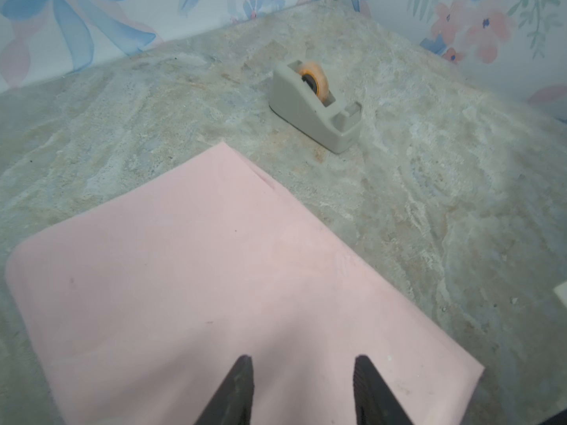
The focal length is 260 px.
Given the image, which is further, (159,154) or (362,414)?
(159,154)

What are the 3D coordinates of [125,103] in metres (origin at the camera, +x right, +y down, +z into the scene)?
(-0.185, -0.120, 0.333)

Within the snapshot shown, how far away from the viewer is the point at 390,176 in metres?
0.306

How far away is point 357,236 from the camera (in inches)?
10.10

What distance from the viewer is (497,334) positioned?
0.697 feet

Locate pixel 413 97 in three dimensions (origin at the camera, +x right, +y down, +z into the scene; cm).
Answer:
(20.5, -16.9, 40.3)

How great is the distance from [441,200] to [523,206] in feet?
0.355

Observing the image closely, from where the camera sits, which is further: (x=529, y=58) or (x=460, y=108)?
(x=529, y=58)

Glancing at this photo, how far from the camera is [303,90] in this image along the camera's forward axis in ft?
1.001

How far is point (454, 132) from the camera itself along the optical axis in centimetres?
36.3

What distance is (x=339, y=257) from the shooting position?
18.4 cm

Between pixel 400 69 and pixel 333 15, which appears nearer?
pixel 400 69

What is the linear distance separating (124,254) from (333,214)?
179mm

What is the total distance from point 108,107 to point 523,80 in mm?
670

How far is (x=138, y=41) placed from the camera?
16.52 inches

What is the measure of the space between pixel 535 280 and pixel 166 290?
0.333 meters

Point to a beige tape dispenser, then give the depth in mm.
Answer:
(314, 105), 304 mm

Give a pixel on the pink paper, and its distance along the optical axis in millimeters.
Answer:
[220,280], 174 millimeters

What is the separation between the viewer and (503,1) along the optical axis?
16.90 inches
